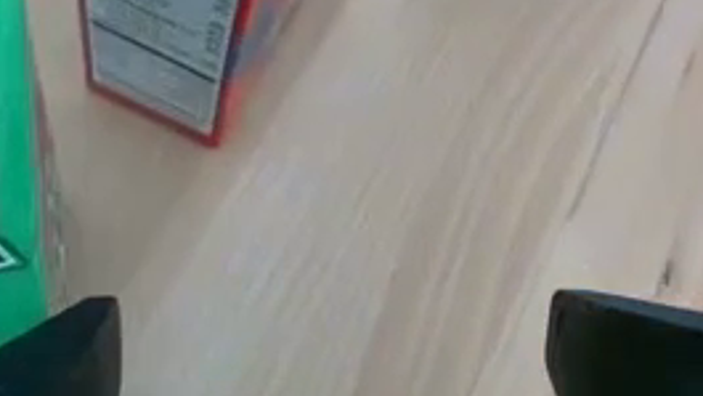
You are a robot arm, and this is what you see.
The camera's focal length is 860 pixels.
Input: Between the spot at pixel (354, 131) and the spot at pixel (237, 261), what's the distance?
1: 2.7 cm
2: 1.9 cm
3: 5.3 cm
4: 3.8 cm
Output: 3
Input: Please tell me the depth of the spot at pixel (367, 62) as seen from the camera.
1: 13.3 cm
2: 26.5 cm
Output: 2
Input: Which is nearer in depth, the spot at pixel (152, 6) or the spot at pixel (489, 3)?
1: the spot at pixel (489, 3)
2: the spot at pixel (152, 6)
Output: 2
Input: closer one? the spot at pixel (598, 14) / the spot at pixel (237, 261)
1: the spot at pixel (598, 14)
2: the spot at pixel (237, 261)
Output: 2
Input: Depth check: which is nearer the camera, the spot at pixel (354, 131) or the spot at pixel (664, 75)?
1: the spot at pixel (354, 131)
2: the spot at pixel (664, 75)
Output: 1
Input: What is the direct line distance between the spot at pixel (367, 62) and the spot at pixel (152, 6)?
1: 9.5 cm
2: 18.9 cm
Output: 1
